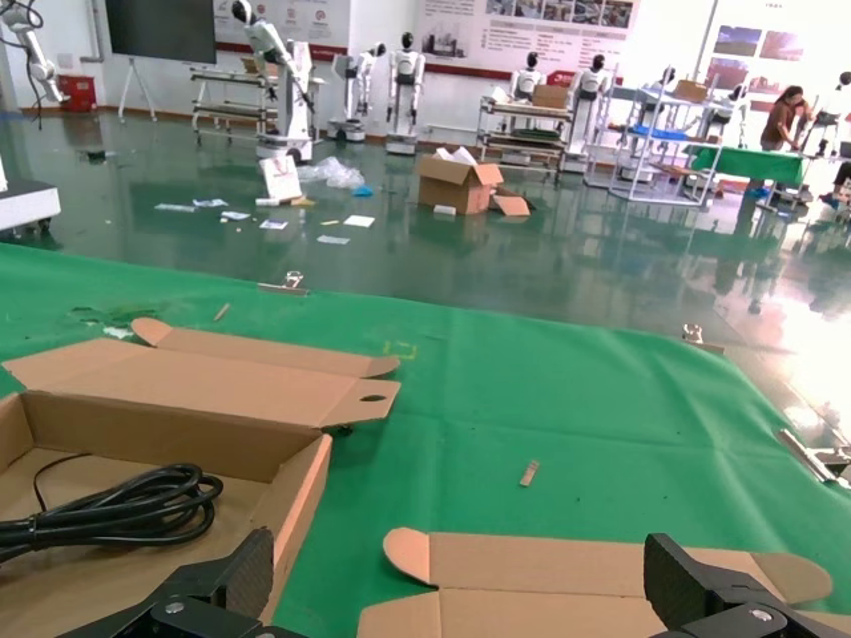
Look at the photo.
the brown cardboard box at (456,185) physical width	0.34 meters
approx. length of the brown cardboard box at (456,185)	0.57 meters
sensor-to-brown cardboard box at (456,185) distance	4.09 meters
